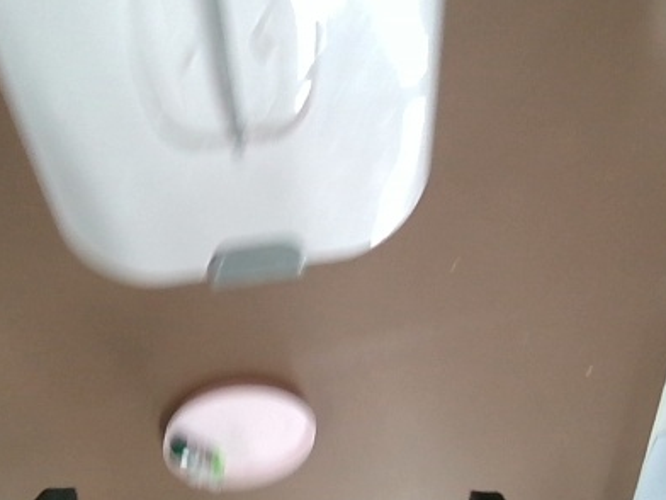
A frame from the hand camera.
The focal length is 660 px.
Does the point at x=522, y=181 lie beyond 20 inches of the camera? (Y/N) Y
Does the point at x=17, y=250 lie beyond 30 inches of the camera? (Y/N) N
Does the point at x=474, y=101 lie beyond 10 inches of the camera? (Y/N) Y
